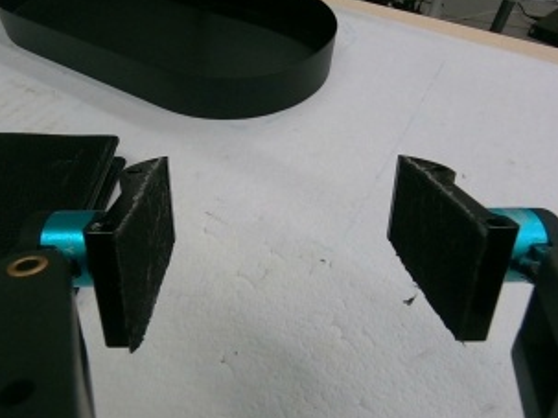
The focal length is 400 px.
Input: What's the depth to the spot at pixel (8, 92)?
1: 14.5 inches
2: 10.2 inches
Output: 2: 10.2 inches
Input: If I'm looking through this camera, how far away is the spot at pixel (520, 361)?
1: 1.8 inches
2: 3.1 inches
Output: 2: 3.1 inches
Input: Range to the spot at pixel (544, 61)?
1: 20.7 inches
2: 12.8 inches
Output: 2: 12.8 inches
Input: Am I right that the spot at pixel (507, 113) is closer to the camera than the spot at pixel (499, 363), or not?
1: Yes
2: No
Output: 2: No
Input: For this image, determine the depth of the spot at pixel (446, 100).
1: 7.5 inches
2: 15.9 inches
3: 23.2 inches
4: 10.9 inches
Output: 4: 10.9 inches
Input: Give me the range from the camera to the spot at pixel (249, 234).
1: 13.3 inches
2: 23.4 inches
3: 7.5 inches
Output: 3: 7.5 inches
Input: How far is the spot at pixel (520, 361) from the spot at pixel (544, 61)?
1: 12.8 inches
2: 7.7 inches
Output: 1: 12.8 inches
